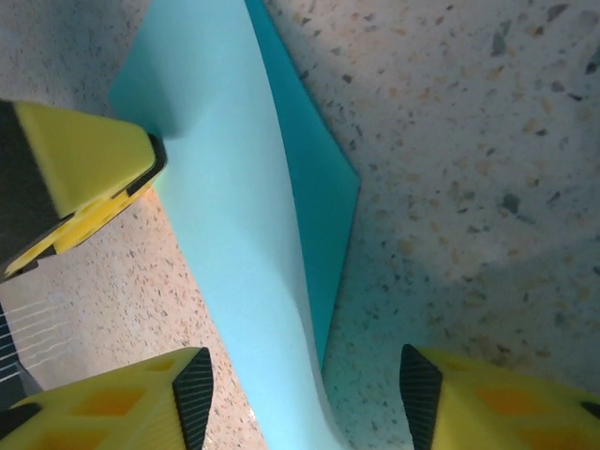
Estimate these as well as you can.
- pixel <30, 192> or pixel <108, 322> farther away: pixel <108, 322>
- closest between pixel <49, 279> and pixel <305, 157>: pixel <305, 157>
- greater camera distance (pixel <28, 284>, pixel <142, 204>): pixel <28, 284>
